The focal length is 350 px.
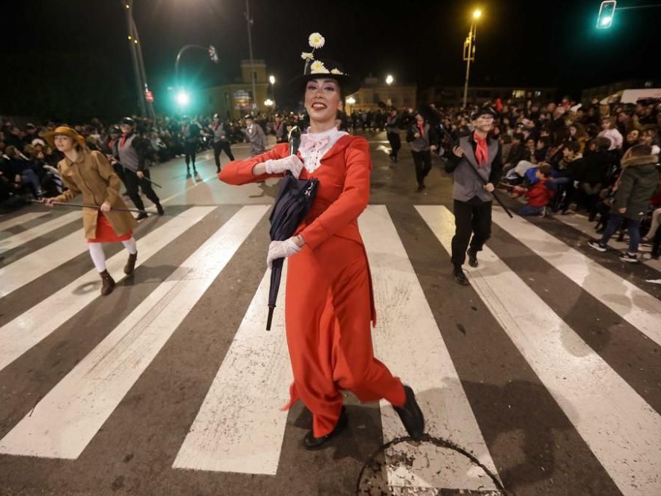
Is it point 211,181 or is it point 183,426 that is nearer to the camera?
point 183,426

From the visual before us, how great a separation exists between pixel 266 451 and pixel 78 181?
4032 millimetres

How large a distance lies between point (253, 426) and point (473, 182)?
355 centimetres

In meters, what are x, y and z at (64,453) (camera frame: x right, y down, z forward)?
(-1.78, 1.37, 2.29)

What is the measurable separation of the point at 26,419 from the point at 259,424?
1.79 metres

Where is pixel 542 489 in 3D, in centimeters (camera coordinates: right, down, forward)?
(121, 138, 204)

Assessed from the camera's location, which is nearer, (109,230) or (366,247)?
(109,230)

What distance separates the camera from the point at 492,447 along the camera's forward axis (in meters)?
2.29

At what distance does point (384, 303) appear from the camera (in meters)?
4.00

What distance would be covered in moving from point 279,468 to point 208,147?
888 inches

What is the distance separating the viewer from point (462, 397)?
8.82 feet

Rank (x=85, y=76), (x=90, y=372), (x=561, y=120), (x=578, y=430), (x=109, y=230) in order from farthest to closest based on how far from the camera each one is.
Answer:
(x=85, y=76), (x=561, y=120), (x=109, y=230), (x=90, y=372), (x=578, y=430)

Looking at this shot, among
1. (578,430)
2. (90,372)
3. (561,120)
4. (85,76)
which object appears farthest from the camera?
(85,76)

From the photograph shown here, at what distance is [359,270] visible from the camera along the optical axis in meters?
2.10

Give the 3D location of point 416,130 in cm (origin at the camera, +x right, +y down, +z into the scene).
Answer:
(225, -309, 928)

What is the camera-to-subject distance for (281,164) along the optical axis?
200 cm

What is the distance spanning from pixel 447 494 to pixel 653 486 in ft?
3.89

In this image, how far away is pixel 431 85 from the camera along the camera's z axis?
80266mm

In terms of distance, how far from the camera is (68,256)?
5677 mm

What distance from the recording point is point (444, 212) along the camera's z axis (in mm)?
7389

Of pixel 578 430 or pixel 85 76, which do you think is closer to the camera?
pixel 578 430

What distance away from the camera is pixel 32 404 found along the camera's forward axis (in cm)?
272

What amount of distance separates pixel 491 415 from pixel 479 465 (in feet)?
1.49
